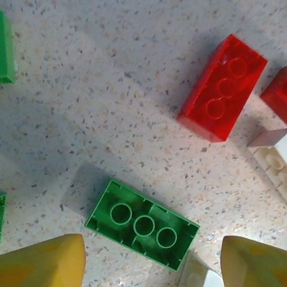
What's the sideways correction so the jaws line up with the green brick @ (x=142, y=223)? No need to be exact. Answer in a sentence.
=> To be in line with the green brick @ (x=142, y=223), the fingertips should slide 7 mm left.
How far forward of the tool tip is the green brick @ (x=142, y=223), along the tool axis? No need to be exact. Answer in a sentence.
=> Ignoring sideways offset, the green brick @ (x=142, y=223) is ahead of the fingertips along the gripper's axis by 62 mm.
